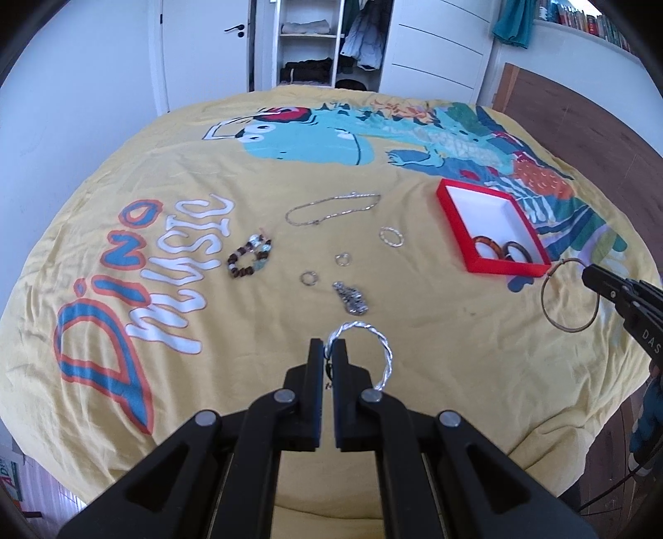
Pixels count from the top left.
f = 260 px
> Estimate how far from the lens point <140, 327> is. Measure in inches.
9.4 in.
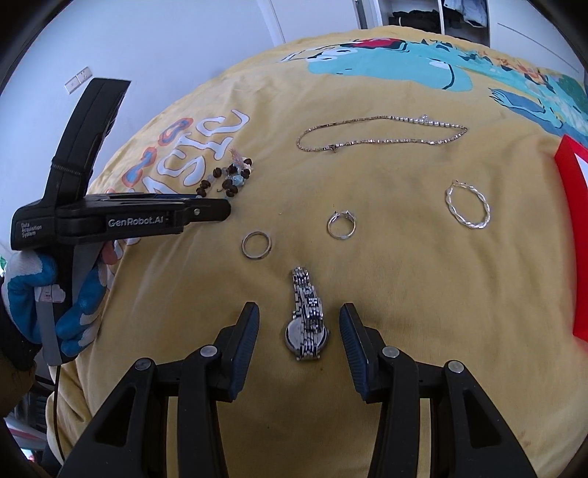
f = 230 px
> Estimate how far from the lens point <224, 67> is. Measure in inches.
51.4 in.
